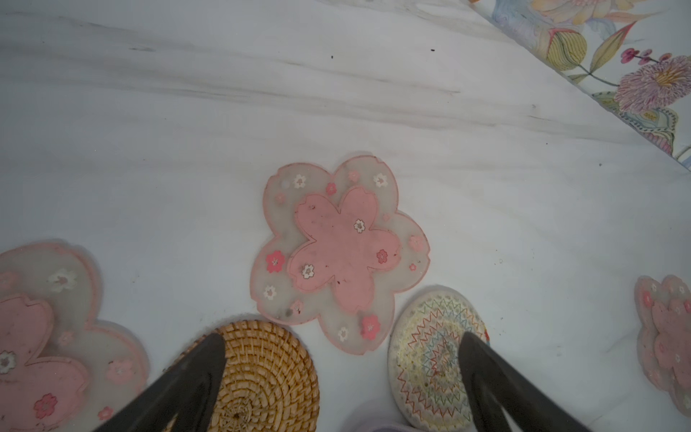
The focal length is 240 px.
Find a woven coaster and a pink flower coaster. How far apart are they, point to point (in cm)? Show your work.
Woven coaster: at (270, 386), depth ≈ 17.1 cm
Pink flower coaster: at (346, 251), depth ≈ 20.5 cm
Offset in the image plane ≈ 10.0 cm
Depth offset = 20.5 - 17.1 = 3.4 cm
Total distance = √(offset in the image plane² + depth offset²) = √(10.0² + 3.4²) = 10.6 cm
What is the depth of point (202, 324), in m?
0.167
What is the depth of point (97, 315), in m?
0.152
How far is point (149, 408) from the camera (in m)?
0.061
